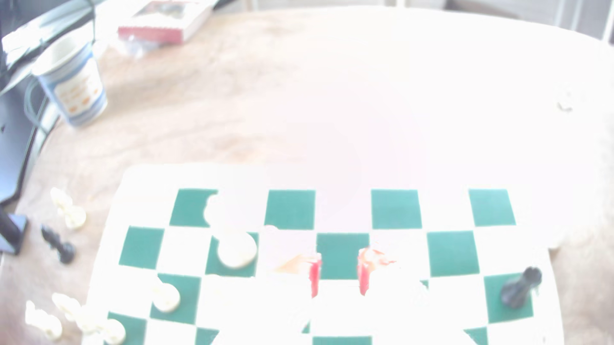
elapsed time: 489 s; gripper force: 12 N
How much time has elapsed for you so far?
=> 489 seconds
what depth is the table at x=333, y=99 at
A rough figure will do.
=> around 14 inches
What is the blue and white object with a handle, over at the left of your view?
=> It is a mug.
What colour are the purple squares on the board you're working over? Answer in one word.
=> Green
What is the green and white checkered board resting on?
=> The checkered board is resting on a wooden table.
